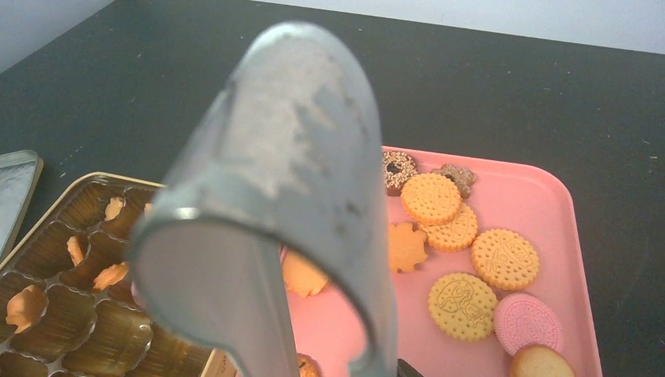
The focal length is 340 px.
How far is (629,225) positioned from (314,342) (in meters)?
0.266

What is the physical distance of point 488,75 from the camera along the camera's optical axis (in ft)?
1.303

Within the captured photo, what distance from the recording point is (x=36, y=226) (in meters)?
0.256

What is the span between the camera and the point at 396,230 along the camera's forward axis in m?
0.271

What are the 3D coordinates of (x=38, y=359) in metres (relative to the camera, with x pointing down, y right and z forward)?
(0.104, -0.179, 0.207)

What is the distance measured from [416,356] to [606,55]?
1.381ft

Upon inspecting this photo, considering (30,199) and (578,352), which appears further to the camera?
(30,199)

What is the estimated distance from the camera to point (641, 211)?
276 millimetres

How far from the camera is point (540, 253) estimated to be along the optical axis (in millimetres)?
260

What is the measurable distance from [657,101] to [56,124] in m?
0.683

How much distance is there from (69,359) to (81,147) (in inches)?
10.84

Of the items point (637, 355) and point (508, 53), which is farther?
point (508, 53)

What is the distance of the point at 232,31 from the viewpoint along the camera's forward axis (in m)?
0.513

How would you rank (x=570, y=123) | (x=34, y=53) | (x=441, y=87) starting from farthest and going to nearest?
(x=34, y=53), (x=441, y=87), (x=570, y=123)

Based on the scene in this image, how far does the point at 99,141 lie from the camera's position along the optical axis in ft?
1.283

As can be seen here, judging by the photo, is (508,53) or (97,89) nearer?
(508,53)

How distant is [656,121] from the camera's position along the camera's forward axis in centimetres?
33.1

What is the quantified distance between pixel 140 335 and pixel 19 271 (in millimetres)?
97

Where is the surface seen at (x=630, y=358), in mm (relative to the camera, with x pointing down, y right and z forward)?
(109, 194, 217)

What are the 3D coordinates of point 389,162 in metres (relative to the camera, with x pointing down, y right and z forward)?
(-0.025, 0.055, 0.308)

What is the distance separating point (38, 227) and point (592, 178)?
1.511 feet

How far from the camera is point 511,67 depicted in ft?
1.316

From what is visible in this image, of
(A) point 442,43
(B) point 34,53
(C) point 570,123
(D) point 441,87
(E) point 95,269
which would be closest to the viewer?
(E) point 95,269
